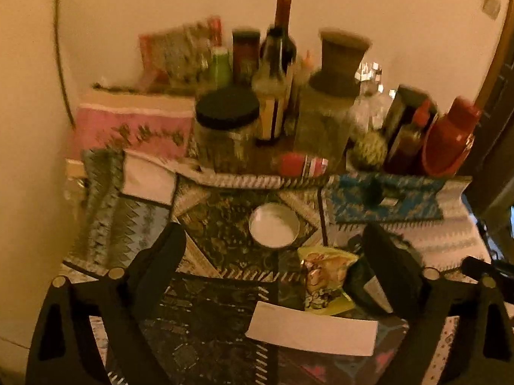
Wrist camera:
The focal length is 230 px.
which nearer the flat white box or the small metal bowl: The flat white box.
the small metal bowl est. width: 7.4 cm.
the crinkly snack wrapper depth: 25.6 cm.
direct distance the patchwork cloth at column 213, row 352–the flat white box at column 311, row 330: 12.1 cm.
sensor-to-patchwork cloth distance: 19.8 cm.
